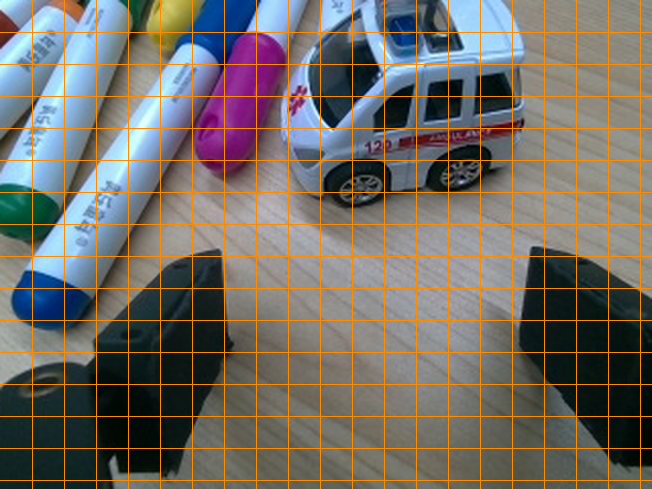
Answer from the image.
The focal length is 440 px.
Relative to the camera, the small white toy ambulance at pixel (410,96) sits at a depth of 10.1 centimetres.
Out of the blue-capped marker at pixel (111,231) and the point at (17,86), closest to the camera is the blue-capped marker at pixel (111,231).
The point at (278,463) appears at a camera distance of 9.2 centimetres.
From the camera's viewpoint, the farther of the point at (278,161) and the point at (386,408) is the point at (278,161).
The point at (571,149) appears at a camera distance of 13.3 centimetres.
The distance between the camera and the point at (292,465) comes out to 9.2 centimetres.
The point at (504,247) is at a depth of 11.7 centimetres.
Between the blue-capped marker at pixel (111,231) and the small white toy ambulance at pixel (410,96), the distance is 7.8 centimetres.
